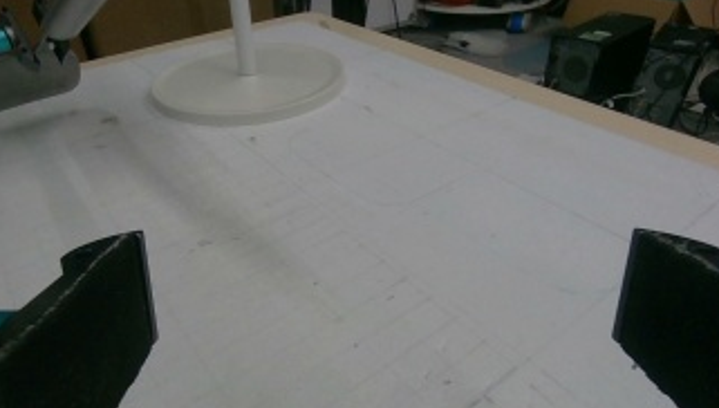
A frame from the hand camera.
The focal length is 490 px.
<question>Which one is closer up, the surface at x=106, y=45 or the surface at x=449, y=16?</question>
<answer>surface at x=106, y=45</answer>
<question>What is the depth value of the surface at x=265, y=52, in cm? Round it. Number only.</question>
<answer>58</answer>
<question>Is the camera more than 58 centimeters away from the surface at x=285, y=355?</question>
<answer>no</answer>
